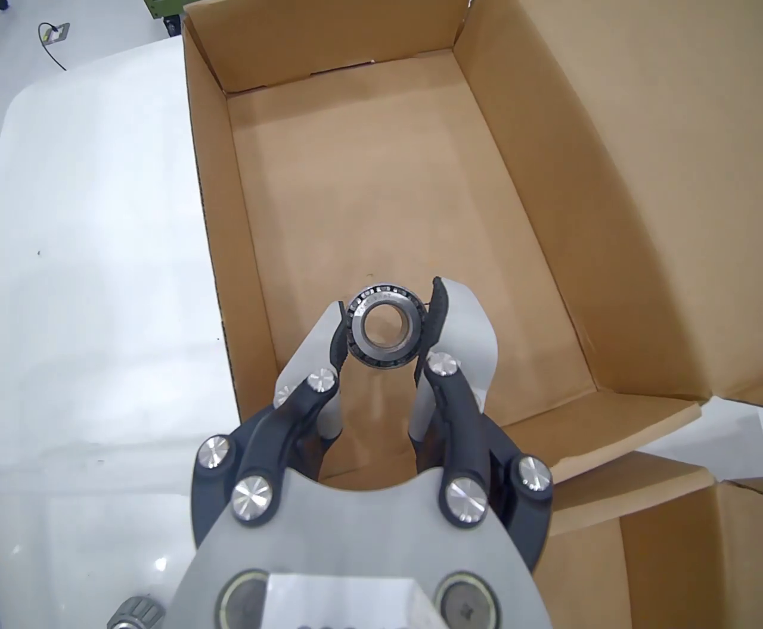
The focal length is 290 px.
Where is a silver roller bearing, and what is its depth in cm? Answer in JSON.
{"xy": [393, 354], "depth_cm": 12.5}
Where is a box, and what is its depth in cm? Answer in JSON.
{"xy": [563, 160], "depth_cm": 16.7}
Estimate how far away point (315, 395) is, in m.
0.082
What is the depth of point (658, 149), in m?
0.135
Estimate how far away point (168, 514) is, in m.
0.171
